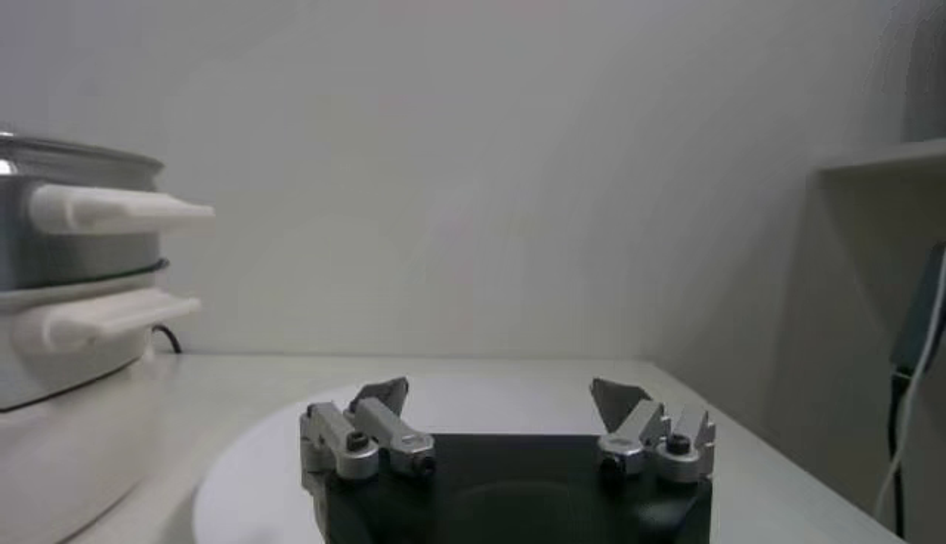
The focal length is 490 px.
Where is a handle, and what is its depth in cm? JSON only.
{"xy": [70, 210], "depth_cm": 23.5}
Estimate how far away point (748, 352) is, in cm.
68.7
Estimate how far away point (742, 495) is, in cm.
34.6
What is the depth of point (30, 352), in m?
0.239
